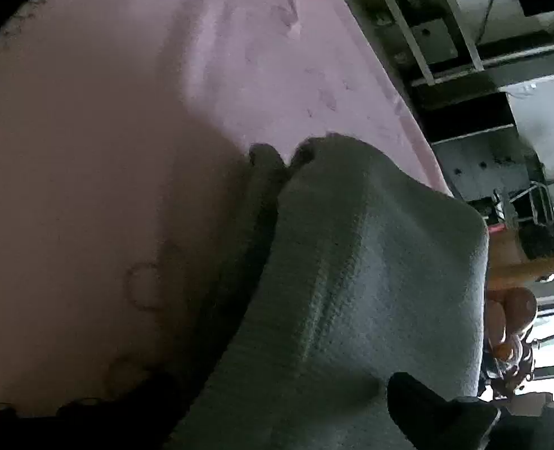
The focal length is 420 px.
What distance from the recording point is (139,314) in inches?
5.62

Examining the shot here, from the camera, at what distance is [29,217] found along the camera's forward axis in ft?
0.381

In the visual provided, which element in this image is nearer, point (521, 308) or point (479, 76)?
point (521, 308)

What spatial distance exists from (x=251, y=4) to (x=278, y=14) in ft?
0.120

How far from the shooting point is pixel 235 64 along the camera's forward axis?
23.2 centimetres

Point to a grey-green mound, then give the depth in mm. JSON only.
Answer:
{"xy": [354, 313], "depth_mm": 132}

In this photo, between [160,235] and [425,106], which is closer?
[160,235]

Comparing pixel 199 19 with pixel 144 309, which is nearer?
pixel 144 309

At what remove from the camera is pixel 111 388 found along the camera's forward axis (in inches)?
4.90

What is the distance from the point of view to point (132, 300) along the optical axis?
142 millimetres

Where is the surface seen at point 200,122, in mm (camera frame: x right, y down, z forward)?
(-37, -50, 196)

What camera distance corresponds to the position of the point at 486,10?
1.947m

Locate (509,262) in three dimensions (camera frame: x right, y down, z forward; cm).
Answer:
(33.9, 4.7, 54.1)

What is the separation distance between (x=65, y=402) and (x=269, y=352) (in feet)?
0.220

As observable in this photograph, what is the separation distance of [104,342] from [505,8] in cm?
258.6

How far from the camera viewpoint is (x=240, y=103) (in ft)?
0.748

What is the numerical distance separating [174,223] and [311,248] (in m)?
0.062

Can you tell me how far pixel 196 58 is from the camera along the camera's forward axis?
0.204m
